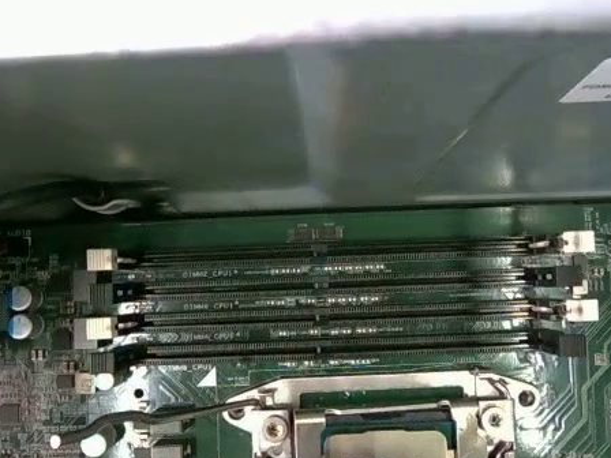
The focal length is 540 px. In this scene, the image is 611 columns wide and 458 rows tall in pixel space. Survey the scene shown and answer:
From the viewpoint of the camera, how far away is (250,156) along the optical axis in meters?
0.115

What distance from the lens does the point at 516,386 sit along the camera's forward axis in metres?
0.169

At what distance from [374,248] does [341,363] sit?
39 millimetres

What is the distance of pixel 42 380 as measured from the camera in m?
0.177

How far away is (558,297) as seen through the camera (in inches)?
6.33

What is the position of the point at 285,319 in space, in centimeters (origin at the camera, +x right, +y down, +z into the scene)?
(-0.6, 2.9, 17.4)

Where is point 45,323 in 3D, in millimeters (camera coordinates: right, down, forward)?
(-85, 31, 178)

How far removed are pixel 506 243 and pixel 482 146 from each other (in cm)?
7.6

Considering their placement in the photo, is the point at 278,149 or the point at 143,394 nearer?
the point at 278,149

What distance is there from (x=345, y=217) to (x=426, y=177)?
4.6 centimetres

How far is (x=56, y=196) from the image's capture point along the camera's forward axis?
0.472 feet

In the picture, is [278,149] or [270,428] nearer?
[278,149]

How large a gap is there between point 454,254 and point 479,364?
3.7 cm

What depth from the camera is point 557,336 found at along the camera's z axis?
0.511 feet

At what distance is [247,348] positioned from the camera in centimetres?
17.4

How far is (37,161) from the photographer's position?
118 millimetres

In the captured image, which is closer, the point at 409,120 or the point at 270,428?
the point at 409,120

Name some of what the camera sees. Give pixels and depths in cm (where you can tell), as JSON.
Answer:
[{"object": "thin metal locking lever", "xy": [150, 412], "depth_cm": 17.4}, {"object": "cpu cover", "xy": [278, 453], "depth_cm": 16.7}, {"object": "case wall", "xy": [326, 120]}]
